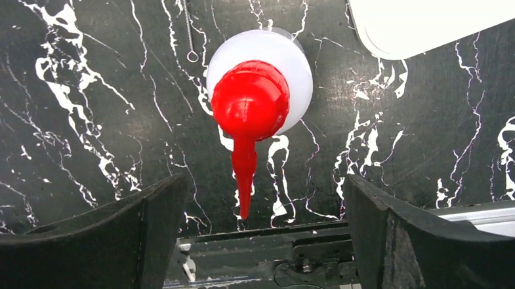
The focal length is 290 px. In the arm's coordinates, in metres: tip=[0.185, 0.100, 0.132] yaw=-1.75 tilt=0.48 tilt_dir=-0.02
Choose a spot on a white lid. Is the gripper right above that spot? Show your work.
White lid: at (410, 19)
Where the gripper would land: (279, 114)
Gap right in the image ≈ 0.100 m
Gap up in the image ≈ 0.081 m
Image right, in the arm's axes = (cos(yaw), sin(yaw)) = (cos(-1.75), sin(-1.75)) = (-0.178, -0.984)
Image up, in the arm's axes = (-sin(yaw), cos(yaw)) = (0.984, -0.178)
Move = gap right × image right + gap up × image up = 0.100 × (-0.178, -0.984) + 0.081 × (0.984, -0.178) = (0.062, -0.113) m
Goal = tip + move = (0.185, 0.100) + (0.062, -0.113) = (0.247, -0.013) m
Length of the move = √(0.062² + (-0.113)²) = 0.129 m
Lined up (within 0.02 m)? 0.129 ≥ 0.02, so no
